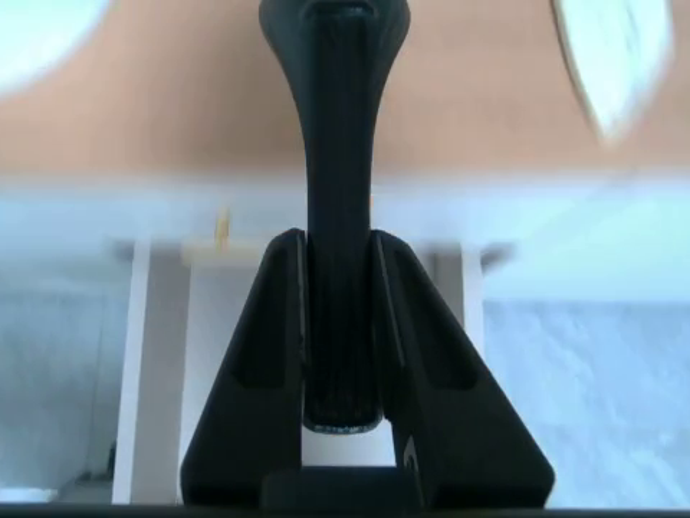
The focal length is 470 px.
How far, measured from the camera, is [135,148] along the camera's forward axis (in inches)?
8.90

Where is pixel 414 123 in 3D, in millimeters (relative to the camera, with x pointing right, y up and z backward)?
(33, 65, -232)

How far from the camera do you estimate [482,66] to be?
23.9 cm

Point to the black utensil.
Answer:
(338,130)

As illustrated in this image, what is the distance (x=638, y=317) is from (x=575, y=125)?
3.017 feet

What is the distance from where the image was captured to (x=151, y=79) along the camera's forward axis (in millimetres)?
233

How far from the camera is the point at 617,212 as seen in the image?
324mm

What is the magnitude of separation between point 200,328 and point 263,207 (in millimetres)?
368

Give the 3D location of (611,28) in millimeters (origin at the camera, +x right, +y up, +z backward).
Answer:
(125, 109, -235)

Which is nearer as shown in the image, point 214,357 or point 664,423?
point 214,357

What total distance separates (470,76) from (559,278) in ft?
1.413

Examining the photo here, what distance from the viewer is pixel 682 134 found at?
0.235 metres

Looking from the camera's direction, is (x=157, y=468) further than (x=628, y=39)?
Yes

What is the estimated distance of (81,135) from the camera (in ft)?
0.743

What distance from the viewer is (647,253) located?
45.9 cm

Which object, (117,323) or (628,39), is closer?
(628,39)

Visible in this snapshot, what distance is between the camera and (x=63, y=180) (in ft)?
0.736

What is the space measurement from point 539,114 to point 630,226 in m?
0.174
